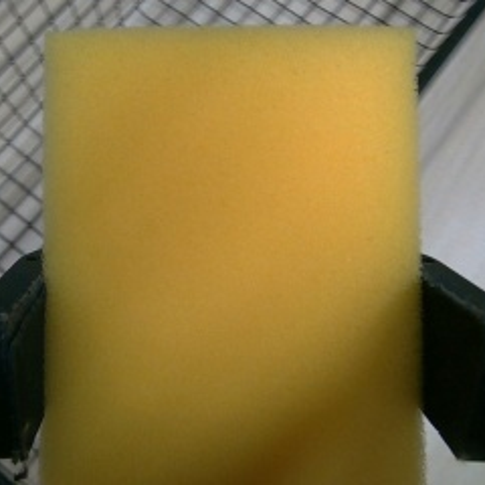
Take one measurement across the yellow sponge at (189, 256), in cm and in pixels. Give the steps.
Real span ~ 6.4 cm
Opposite edges: (45, 256), (417, 256)
Span in pixels = 417 - 45 = 372 px
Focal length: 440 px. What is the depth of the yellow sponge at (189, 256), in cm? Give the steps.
Depth = focal length * real span / span in pixels = 440 * 6.4 / 372 = 7.6 cm
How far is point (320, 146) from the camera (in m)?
0.072
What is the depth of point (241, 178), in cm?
7.2
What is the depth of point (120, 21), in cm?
24.6
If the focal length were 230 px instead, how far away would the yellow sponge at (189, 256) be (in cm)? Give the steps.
Depth = focal length * real span / span in pixels = 230 * 6.4 / 372 = 4.0 cm
